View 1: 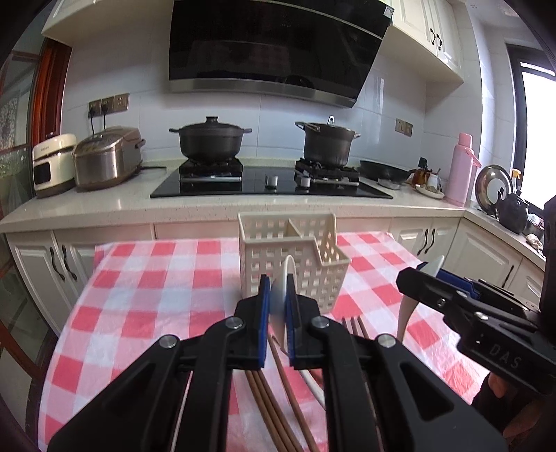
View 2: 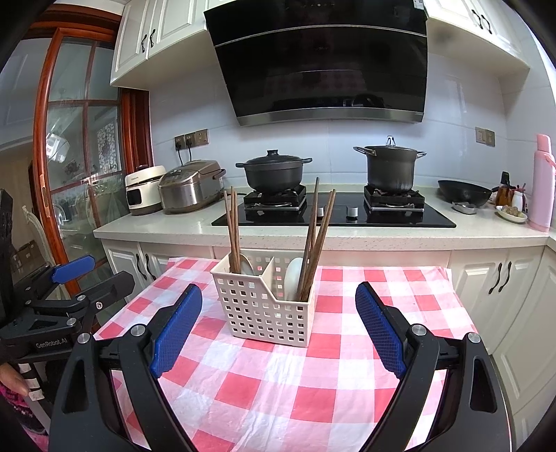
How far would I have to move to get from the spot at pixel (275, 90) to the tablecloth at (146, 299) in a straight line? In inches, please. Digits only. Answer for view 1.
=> 37.1
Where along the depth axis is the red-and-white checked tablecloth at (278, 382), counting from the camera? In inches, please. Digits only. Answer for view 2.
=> 10.3
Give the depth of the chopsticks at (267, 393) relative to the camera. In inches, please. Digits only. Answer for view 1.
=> 7.7
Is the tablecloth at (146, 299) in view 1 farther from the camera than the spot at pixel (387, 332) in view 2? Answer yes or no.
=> Yes
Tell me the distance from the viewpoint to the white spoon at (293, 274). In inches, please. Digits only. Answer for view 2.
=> 13.1
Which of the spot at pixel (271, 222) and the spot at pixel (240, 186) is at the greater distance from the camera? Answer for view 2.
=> spot at pixel (240, 186)
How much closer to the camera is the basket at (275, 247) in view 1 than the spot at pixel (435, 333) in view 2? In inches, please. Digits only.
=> 1.7
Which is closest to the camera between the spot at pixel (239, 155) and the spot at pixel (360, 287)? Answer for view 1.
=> spot at pixel (360, 287)
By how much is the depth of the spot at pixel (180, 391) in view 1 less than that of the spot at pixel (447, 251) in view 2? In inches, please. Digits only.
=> 16.4
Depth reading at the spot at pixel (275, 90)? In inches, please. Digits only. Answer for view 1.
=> 32.8
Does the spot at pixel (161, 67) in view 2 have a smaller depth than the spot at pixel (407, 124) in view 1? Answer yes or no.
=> Yes
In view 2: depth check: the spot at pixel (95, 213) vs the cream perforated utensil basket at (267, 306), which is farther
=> spot at pixel (95, 213)
